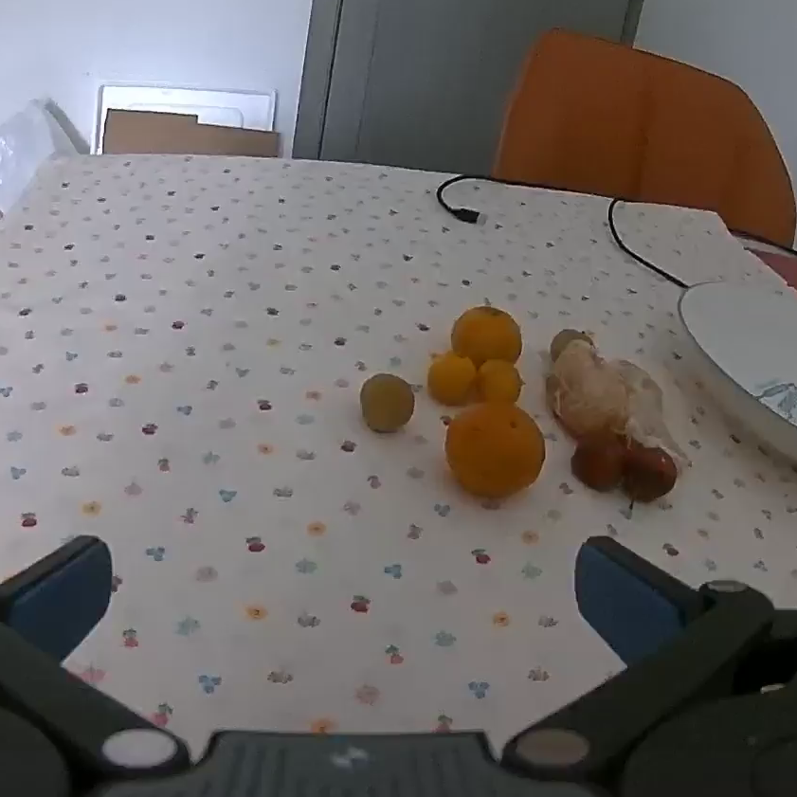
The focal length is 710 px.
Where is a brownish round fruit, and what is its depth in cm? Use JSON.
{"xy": [383, 394], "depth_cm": 32.8}
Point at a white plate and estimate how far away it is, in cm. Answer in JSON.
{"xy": [783, 369], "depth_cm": 44.2}
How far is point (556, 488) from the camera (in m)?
0.316
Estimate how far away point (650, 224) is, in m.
0.659
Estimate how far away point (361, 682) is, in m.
0.221
